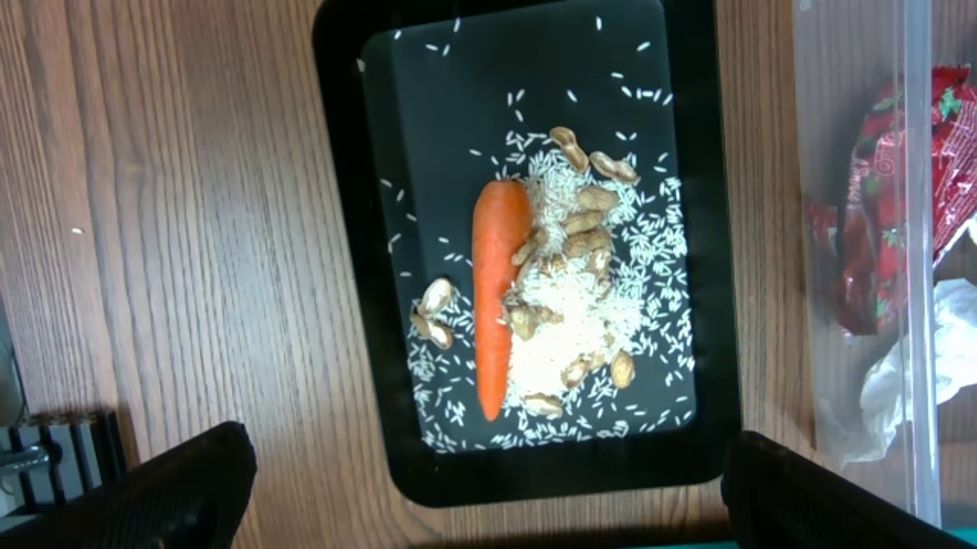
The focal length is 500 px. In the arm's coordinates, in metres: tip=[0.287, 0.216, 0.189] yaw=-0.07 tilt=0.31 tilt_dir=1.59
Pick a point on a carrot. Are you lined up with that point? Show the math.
Carrot: pixel (498, 290)
Where the gripper would land: (498, 294)
Offset right in the picture ≈ 0.000 m
Offset up in the picture ≈ 0.002 m
Picture right, in the arm's axes = (cos(yaw), sin(yaw)) = (cos(-0.07), sin(-0.07)) = (0.998, -0.070)
Picture up, in the arm's axes = (-sin(yaw), cos(yaw)) = (0.070, 0.998)
Move = offset right × picture right + offset up × picture up = 0.000 × (0.998, -0.070) + 0.002 × (0.070, 0.998) = (0.000, 0.002) m
Goal = tip + move = (0.287, 0.216) + (0.000, 0.002) = (0.287, 0.218) m
Length of the move = √(0.000² + 0.002²) = 0.002 m
Lined up (within 0.02 m)? 0.002 < 0.02, so yes
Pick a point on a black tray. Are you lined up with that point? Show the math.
Black tray: pixel (365, 229)
Where the gripper would land: (498, 294)
Offset right in the picture ≈ -0.075 m
Offset up in the picture ≈ 0.033 m
Picture right, in the arm's axes = (cos(yaw), sin(yaw)) = (cos(-0.07), sin(-0.07)) = (0.998, -0.070)
Picture up, in the arm's axes = (-sin(yaw), cos(yaw)) = (0.070, 0.998)
Move = offset right × picture right + offset up × picture up = -0.075 × (0.998, -0.070) + 0.033 × (0.070, 0.998) = (-0.073, 0.038) m
Goal = tip + move = (0.287, 0.216) + (-0.073, 0.038) = (0.214, 0.254) m
Length of the move = √((-0.073)² + 0.038²) = 0.082 m
Lined up (within 0.02 m)? 0.082 ≥ 0.02, so no
